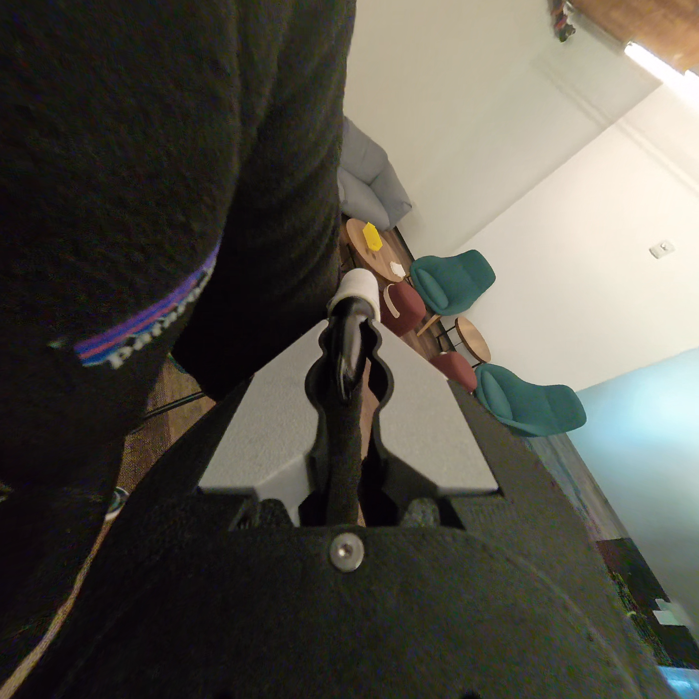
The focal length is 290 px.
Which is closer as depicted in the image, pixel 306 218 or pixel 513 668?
pixel 513 668

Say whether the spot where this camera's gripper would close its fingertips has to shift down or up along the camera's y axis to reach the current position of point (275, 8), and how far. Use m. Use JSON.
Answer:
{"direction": "up", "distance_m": 0.067}

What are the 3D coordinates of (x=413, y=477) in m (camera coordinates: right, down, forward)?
(0.014, 0.029, 0.067)

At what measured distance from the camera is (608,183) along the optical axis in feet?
9.24

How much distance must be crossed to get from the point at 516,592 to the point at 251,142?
0.12 meters

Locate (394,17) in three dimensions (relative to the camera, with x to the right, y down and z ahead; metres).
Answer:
(0.424, -3.106, 2.744)

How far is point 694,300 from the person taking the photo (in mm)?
2416

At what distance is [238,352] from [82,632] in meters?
0.12

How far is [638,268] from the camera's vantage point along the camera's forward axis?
2.65 meters

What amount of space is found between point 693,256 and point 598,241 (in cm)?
66.2

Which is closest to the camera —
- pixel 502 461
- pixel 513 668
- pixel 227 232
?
pixel 513 668

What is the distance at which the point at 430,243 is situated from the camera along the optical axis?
4.35m

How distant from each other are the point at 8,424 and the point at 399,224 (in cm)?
531.0

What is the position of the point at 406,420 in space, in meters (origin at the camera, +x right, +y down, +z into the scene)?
(0.015, 0.019, 0.079)

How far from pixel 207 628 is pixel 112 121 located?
74 millimetres

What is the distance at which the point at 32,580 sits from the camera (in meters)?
0.10

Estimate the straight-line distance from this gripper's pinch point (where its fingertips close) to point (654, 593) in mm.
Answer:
4304

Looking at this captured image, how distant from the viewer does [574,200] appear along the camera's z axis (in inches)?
117.77

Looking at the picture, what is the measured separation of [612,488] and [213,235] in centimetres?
392.9

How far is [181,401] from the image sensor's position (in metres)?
1.10

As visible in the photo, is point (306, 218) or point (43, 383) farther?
point (306, 218)

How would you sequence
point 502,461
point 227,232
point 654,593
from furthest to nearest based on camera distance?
point 654,593 → point 227,232 → point 502,461

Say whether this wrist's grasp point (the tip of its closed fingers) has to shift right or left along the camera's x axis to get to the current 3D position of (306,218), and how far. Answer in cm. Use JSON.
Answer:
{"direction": "left", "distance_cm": 1.8}

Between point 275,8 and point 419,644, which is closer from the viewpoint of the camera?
point 419,644

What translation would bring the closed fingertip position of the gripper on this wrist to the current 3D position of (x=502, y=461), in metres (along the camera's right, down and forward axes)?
(0.035, 0.041, -0.083)

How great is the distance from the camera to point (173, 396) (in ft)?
4.40

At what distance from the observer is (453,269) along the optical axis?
11.577 ft
